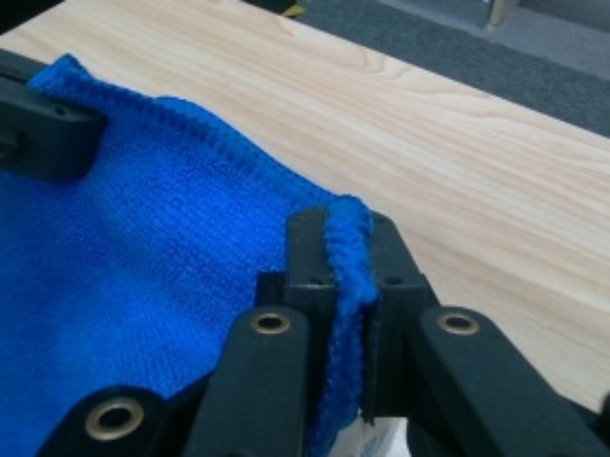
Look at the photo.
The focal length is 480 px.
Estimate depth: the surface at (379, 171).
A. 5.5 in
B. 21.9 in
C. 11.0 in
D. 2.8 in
C

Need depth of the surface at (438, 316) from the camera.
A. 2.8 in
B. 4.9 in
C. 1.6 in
A

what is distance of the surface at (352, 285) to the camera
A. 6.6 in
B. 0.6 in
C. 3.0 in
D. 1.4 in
C

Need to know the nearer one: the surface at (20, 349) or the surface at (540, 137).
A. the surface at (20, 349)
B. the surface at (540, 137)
A

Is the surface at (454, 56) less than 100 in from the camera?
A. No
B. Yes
B

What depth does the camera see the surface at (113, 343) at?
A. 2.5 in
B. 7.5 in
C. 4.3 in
C

